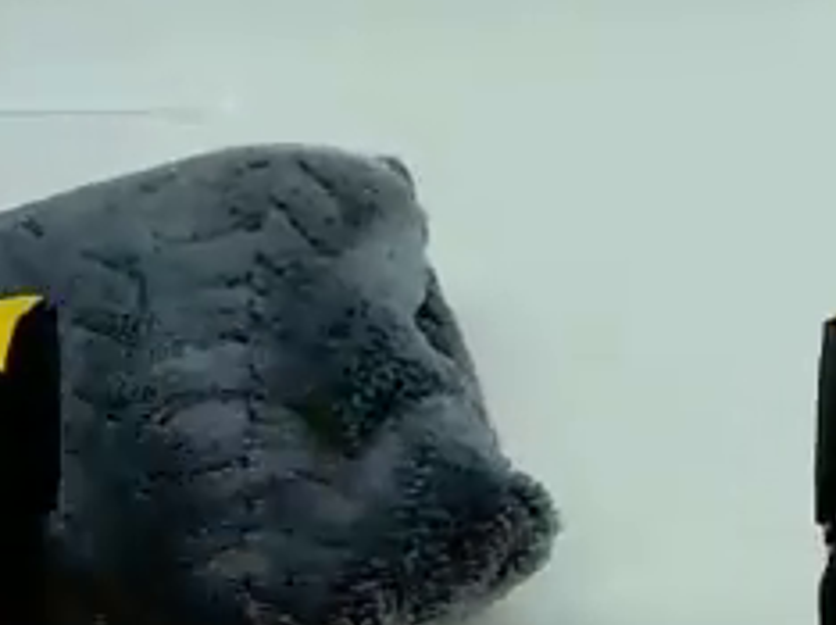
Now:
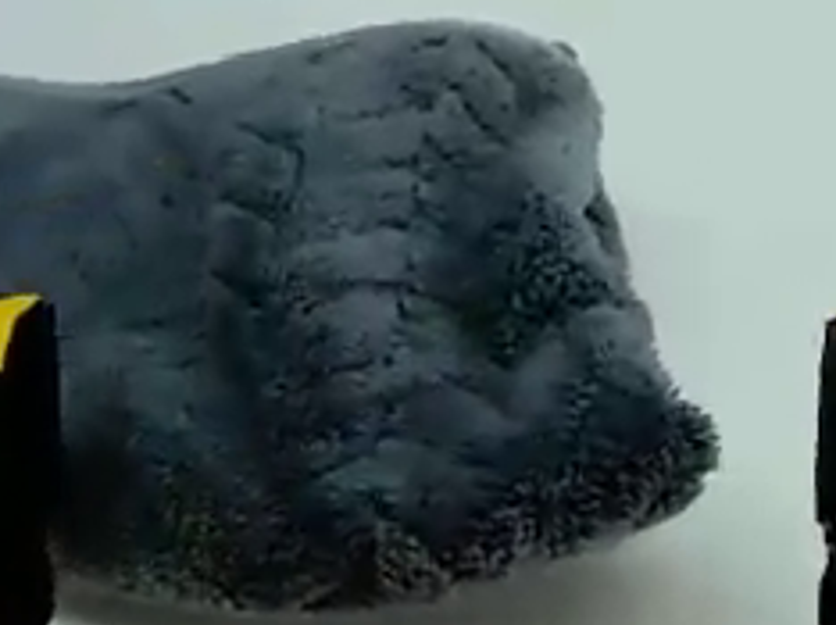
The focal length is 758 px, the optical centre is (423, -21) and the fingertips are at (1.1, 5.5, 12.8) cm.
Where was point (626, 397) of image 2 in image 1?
[459, 473]
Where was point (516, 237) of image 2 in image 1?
[348, 341]
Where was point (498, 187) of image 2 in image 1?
[328, 297]
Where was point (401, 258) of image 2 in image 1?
[245, 368]
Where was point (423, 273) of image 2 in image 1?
[267, 380]
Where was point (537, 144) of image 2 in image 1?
[363, 253]
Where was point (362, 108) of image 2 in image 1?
[194, 232]
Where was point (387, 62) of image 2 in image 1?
[216, 187]
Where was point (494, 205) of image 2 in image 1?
[326, 313]
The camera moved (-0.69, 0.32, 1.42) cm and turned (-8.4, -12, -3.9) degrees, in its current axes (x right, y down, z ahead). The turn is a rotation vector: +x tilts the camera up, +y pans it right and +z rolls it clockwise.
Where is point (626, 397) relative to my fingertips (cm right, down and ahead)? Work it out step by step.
Match in image 1: (459, 473)
Lens distortion: too large to triangulate
Depth by eye ≈ 9.4 cm
Right of the camera ≈ 2.9 cm
Down from the camera ≈ 6.0 cm
From the fingertips = (right, down, depth) - fingertips = (2.9, 6.0, 9.4) - (1.1, 5.5, 12.8) = (1.8, 0.5, -3.4) cm
Would the fingertips close on that exact spot? maybe
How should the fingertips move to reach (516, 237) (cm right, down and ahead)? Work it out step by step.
Match in image 1: (348, 341)
Lens distortion: too large to triangulate
Depth by eye ≈ 14.4 cm
Right of the camera ≈ 1.8 cm
Down from the camera ≈ 5.1 cm
From the fingertips = (right, down, depth) - fingertips = (1.8, 5.1, 14.4) - (1.1, 5.5, 12.8) = (0.7, -0.4, 1.6) cm
Would the fingertips close on that exact spot? no
